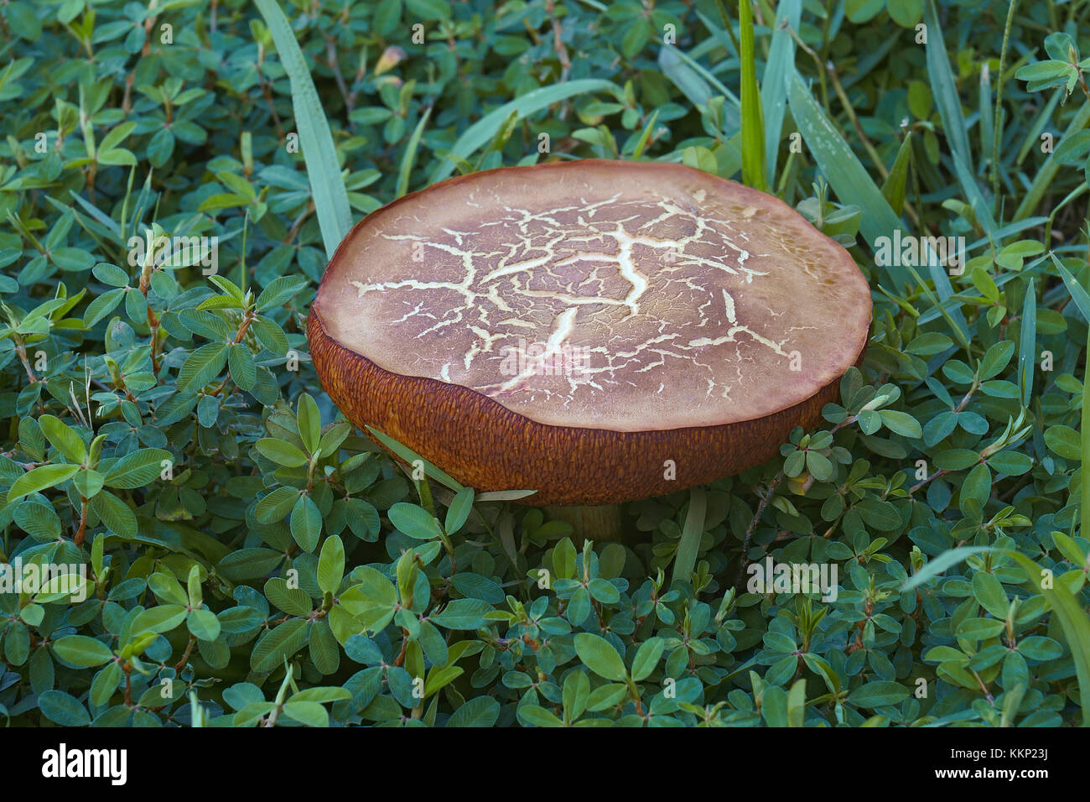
Query: how far away is the mushroom stalk base from the camera in this shot
[A] 37 centimetres
[B] 20 centimetres
Result: [A] 37 centimetres
Query: Please identify which of the blade of grass at column 843, row 169 and the mushroom cap at column 587, row 325 is nearest the camera.
[A] the blade of grass
[B] the mushroom cap
Result: [B] the mushroom cap
Query: The spot at column 720, row 439: more than 20 centimetres from the lens or not?
[A] Yes
[B] No
Result: [A] Yes
Query: What's farther from the viewpoint: the spot at column 1067, row 210 or the spot at column 576, row 274?
[A] the spot at column 1067, row 210
[B] the spot at column 576, row 274
Result: [A] the spot at column 1067, row 210
Query: i need the depth for the spot at column 542, row 40
[A] 49 centimetres
[B] 96 centimetres
Result: [A] 49 centimetres
